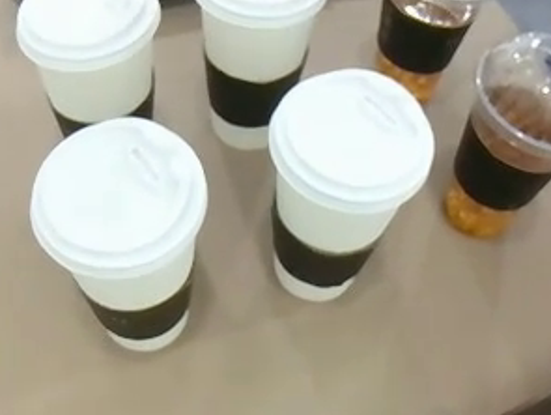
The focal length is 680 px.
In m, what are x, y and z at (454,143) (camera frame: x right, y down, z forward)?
(0.155, -0.057, 0.572)

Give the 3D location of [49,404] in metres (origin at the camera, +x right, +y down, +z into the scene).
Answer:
(-0.153, 0.131, 0.427)

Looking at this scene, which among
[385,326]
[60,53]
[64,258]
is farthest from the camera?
[385,326]

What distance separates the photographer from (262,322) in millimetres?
471

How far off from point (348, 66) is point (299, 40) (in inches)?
6.71

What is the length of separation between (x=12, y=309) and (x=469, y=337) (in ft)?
1.100

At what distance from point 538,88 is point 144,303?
263 millimetres

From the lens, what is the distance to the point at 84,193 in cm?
32.3

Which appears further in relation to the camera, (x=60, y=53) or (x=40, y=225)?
(x=60, y=53)

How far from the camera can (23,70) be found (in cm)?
57.5

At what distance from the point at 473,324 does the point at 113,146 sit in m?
0.297

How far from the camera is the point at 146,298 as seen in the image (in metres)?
0.358

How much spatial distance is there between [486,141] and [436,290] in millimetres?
127

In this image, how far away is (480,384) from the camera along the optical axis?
0.461 meters

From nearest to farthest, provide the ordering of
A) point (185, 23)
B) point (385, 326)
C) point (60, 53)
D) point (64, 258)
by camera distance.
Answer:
1. point (64, 258)
2. point (60, 53)
3. point (385, 326)
4. point (185, 23)

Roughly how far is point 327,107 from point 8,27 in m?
0.389

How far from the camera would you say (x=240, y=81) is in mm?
468

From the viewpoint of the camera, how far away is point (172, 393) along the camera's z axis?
0.439 m

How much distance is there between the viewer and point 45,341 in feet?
1.477

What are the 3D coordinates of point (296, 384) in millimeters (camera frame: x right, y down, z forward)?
(14, 120, 450)

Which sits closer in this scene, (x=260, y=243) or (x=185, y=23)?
(x=260, y=243)

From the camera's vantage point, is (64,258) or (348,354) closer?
(64,258)

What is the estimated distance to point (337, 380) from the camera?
17.87 inches
